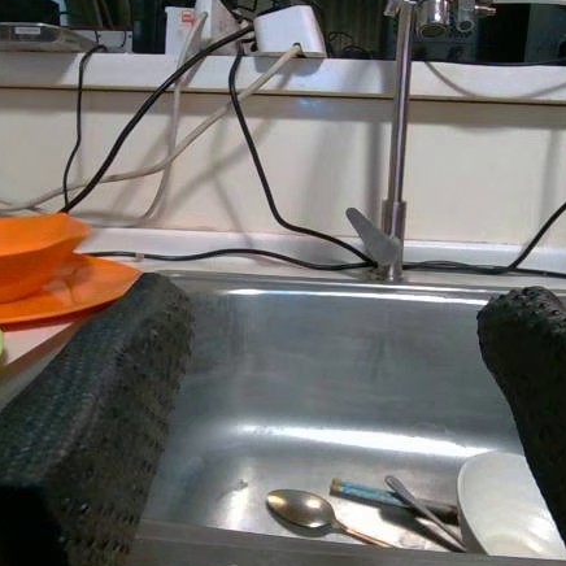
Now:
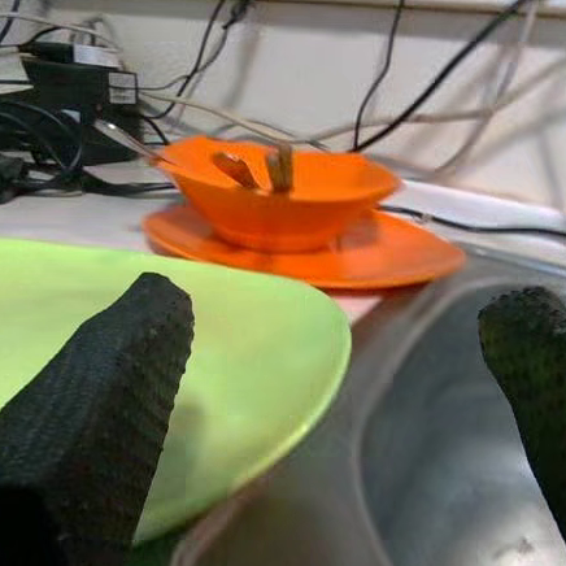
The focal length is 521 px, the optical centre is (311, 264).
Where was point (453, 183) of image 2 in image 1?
[161, 225]
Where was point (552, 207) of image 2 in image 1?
[235, 231]
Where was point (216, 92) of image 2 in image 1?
out of view
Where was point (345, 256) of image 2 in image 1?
[60, 295]
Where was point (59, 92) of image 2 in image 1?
out of view
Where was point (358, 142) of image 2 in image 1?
[68, 202]
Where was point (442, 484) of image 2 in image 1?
[170, 459]
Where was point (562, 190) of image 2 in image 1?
[239, 218]
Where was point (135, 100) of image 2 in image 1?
out of view
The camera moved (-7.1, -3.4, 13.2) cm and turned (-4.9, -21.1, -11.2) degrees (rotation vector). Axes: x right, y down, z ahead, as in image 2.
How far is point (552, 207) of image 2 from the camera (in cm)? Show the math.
Match in image 1: (235, 231)
Lens distortion: small
Without the rotation = (235, 231) rotated by (4.9, 21.1, 11.2) degrees = (441, 189)
Disparity in x = 441 − 552 = -111 px
Pixels from centre = 441 − 311 = 130 px
Depth = (focal length × move right − pixels from centre × move ahead) / disparity = (521 × (-7.1) − 130 × 13.2) / (-111) = (-3699.1 − 1716) / (-111) = -5415.1 / (-111) = 48.8 cm
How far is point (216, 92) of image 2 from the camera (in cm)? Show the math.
Match in image 1: out of view, so can't triangulate
Depth by eye ≈ 61.8 cm
